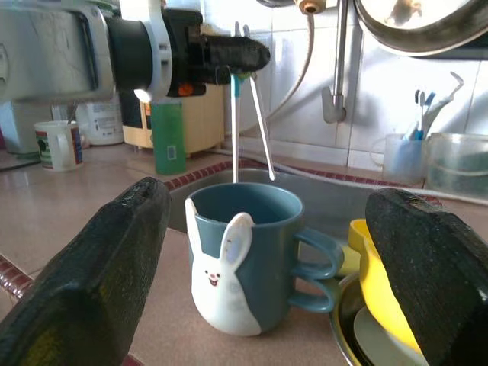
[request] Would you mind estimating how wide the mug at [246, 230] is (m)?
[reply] 0.099m
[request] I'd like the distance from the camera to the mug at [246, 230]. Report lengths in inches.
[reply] 7.0in
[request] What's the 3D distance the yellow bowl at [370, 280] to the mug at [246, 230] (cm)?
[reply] 8.4cm
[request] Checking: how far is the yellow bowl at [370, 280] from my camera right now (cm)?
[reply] 18.8cm
